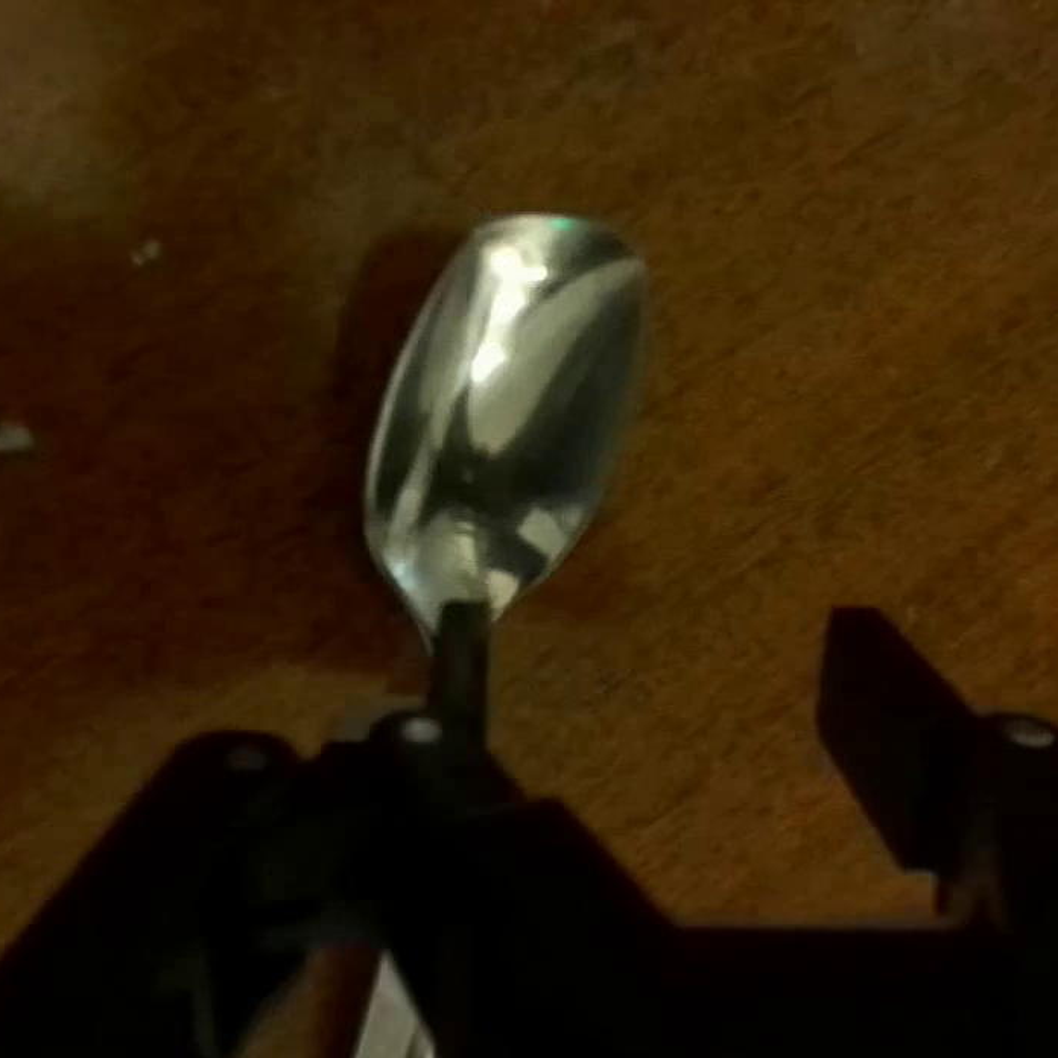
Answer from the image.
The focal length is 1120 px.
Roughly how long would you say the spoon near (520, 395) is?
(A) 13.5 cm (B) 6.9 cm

B

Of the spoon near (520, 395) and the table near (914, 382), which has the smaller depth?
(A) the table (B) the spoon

B

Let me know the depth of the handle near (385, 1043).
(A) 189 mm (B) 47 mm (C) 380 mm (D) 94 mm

A

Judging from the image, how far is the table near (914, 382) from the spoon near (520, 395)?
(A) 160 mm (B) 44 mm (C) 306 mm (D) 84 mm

D

